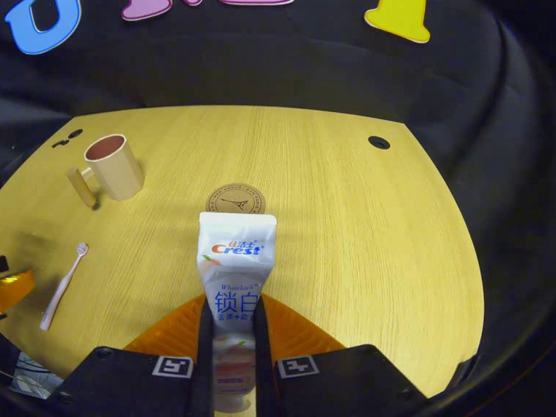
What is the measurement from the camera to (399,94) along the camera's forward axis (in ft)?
1.61

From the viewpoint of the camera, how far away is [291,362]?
0.07 m

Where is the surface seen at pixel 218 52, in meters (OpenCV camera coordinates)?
(-0.111, -0.402, 0.405)

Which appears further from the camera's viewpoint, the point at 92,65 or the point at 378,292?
the point at 92,65

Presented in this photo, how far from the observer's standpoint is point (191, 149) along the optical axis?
45.2 cm

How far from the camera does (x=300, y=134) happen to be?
1.679ft

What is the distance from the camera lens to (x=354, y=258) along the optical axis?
31.6 centimetres

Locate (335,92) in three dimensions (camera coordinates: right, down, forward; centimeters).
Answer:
(16.3, -32.6, 52.0)

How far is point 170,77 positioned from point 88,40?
0.27 meters

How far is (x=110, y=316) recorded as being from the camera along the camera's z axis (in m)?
0.21

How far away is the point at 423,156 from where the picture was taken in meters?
0.50

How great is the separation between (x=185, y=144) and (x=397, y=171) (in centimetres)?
46.9

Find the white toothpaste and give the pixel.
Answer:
(236, 270)

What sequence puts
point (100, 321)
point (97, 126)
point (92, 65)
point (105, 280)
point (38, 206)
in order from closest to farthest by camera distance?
point (100, 321), point (105, 280), point (38, 206), point (92, 65), point (97, 126)

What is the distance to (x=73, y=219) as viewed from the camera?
30.2 centimetres

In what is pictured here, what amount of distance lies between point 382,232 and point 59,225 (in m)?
0.57

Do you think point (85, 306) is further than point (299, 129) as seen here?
No

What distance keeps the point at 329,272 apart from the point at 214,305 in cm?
21.3
